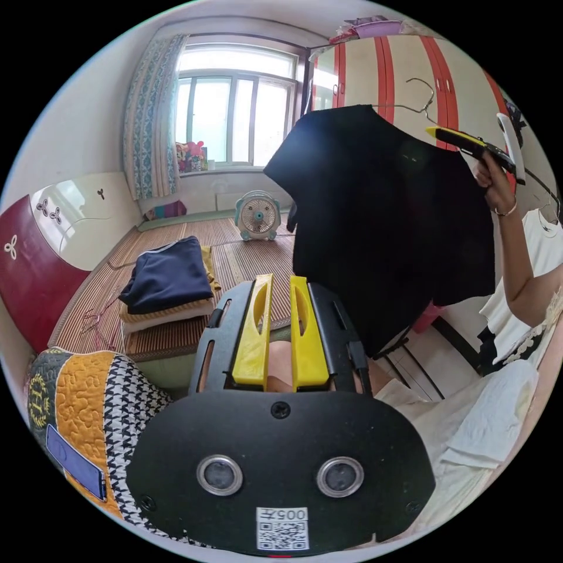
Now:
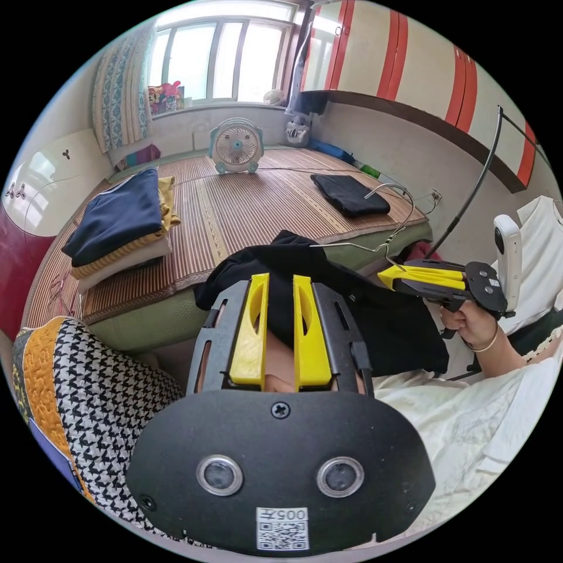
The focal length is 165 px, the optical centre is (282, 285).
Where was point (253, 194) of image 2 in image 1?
[274, 261]
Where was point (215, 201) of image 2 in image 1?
[243, 267]
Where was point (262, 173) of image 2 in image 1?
[280, 240]
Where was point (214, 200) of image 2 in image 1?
[243, 267]
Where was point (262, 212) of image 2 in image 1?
[283, 279]
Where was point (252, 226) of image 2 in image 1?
[277, 292]
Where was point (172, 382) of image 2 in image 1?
hidden
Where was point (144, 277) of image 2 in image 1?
[188, 329]
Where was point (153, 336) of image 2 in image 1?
hidden
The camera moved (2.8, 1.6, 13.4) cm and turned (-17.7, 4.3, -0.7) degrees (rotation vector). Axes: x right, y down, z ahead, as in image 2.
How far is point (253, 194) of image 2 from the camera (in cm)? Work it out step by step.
Match in image 1: (274, 261)
Lens distortion: too large to triangulate
Depth by eye ≈ 66.6 cm
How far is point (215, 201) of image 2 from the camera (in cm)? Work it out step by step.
Match in image 1: (243, 267)
Lens distortion: too large to triangulate
Depth by eye ≈ 59.7 cm
